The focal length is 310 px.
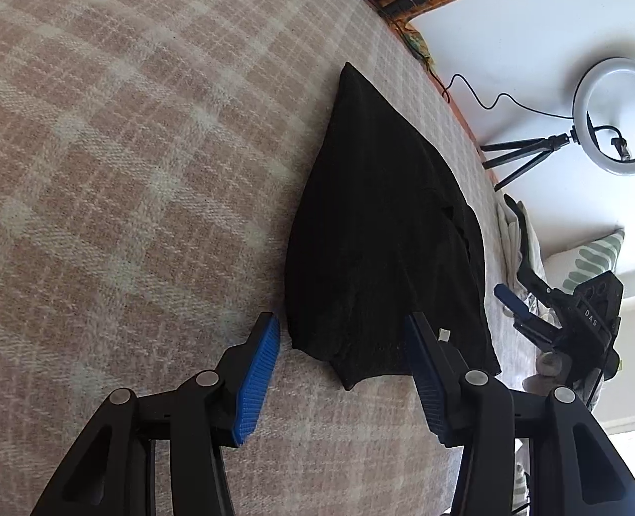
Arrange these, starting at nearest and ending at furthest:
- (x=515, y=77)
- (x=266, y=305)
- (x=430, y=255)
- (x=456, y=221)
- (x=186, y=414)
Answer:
(x=186, y=414), (x=266, y=305), (x=430, y=255), (x=456, y=221), (x=515, y=77)

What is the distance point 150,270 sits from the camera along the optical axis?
0.328 ft

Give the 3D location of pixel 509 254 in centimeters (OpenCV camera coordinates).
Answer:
(34.4, -0.2, 48.1)

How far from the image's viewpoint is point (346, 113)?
0.629 ft

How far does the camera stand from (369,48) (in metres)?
0.272

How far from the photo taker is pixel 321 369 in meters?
0.148

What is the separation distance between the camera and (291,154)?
0.528ft

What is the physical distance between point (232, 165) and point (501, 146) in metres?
0.640

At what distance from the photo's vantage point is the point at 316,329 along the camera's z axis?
13.6 centimetres

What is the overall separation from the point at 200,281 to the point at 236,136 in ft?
0.235

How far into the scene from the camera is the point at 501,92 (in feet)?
1.477

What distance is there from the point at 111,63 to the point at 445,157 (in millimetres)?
367

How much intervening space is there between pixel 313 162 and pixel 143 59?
4.37 inches

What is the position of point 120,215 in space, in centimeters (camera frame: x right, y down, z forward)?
(-7.2, -1.4, 9.5)

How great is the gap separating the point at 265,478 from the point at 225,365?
0.073 metres

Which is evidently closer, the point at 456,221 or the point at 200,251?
the point at 200,251

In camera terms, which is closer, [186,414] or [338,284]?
[186,414]

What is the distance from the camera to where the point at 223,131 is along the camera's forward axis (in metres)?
0.132

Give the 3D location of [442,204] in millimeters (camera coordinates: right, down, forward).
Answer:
(105, -44, 242)

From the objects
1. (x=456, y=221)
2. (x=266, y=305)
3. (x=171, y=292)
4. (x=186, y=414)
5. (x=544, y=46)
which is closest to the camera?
(x=186, y=414)

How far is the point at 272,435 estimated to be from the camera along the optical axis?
120 millimetres

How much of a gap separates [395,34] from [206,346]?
0.451 m
